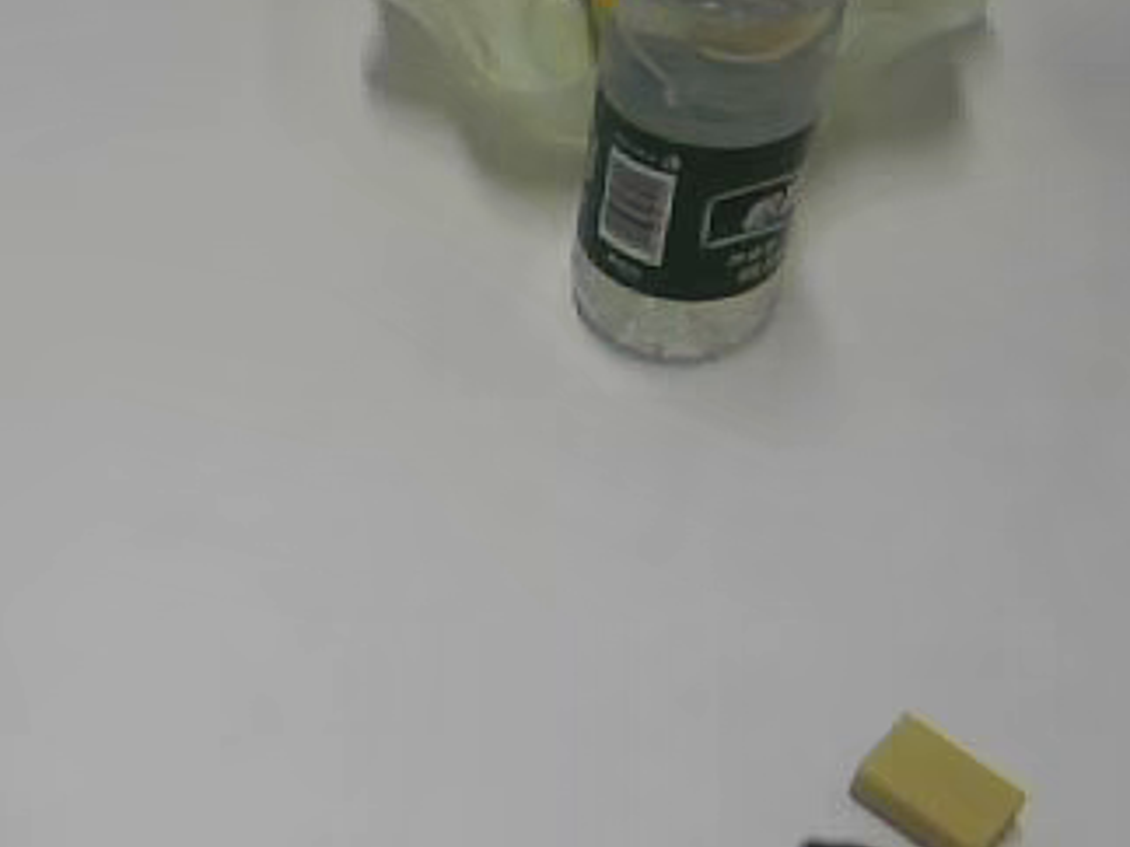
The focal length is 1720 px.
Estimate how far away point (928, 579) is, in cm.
43.4
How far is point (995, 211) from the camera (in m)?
0.531
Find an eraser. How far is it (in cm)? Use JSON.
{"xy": [949, 803], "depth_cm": 37.8}
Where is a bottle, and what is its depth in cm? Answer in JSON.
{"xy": [718, 43], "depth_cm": 41.5}
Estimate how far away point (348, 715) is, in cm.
40.9
